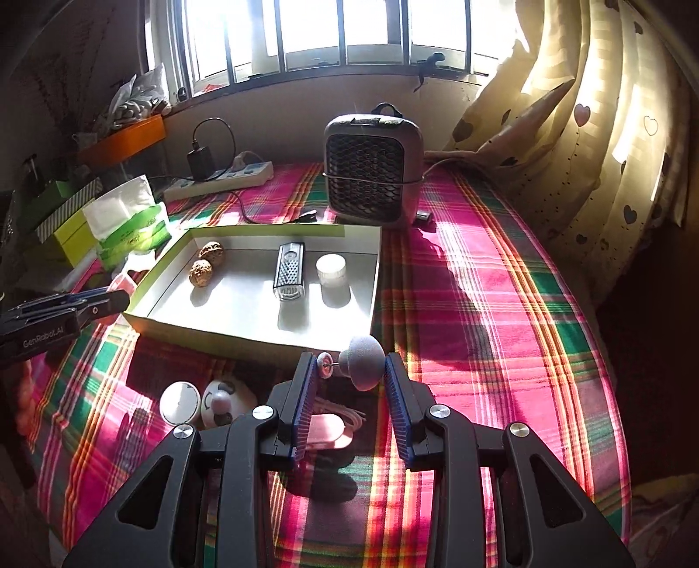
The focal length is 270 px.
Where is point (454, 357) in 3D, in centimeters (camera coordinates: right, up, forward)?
(8.2, -4.9, 19.1)

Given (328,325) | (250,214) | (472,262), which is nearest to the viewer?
(328,325)

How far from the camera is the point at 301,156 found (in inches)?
22.55

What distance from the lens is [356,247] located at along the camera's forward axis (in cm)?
27.8

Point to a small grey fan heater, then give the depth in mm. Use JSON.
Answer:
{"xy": [371, 171], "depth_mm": 264}

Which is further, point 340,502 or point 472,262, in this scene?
point 472,262

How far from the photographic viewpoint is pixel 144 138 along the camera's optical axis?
44.4 cm

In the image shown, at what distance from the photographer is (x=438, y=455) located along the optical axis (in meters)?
0.061

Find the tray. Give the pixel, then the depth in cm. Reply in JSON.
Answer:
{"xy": [245, 302], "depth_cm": 24.3}

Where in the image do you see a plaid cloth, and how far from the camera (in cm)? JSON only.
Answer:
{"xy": [481, 306], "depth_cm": 22.4}

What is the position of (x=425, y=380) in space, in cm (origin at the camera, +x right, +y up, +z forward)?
(5.6, -6.2, 18.0)

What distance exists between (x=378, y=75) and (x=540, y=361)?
58.3 centimetres

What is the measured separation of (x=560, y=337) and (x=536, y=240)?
0.169m

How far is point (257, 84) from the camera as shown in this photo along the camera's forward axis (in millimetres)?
461

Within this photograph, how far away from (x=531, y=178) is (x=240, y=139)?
29.08 inches

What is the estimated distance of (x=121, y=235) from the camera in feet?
1.028

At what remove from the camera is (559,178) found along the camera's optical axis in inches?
17.84

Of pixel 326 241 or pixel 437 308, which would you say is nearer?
pixel 437 308

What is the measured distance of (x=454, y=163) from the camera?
463 mm

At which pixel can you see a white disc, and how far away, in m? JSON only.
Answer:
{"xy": [180, 404], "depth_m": 0.140}

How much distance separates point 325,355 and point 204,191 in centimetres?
50.1
